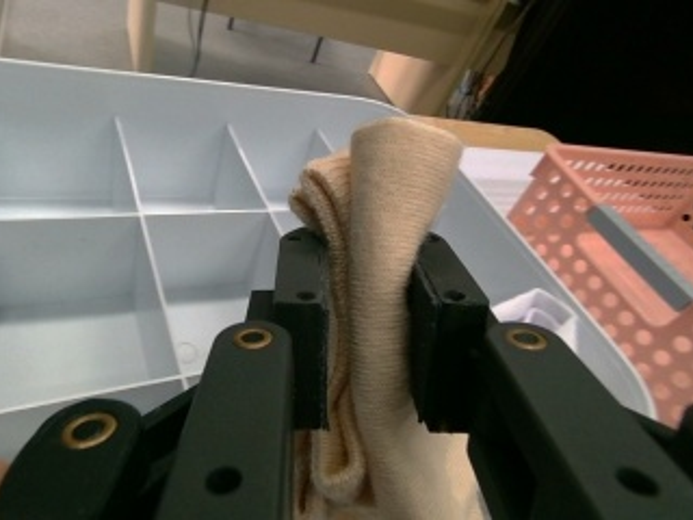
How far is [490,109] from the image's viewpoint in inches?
64.89

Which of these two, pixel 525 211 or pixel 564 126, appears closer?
pixel 525 211

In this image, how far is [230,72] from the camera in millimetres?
1855

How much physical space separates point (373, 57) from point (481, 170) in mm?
2294

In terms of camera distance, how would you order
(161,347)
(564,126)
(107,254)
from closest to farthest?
1. (161,347)
2. (107,254)
3. (564,126)

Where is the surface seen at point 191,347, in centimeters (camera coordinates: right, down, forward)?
(-7.6, 4.3, 22.5)

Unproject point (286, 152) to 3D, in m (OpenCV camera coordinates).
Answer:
(-0.039, -0.070, 0.305)

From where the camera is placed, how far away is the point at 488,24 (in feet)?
5.64

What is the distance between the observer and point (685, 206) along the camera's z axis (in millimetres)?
532

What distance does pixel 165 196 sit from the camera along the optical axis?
28.3 centimetres

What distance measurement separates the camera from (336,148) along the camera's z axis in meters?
0.32

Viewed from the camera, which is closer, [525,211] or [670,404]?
[670,404]

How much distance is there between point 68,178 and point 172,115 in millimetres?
67

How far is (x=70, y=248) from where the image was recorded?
0.19m

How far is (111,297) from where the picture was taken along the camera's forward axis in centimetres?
22.4

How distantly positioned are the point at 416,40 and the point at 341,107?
163.0 cm

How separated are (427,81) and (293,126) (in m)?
1.92
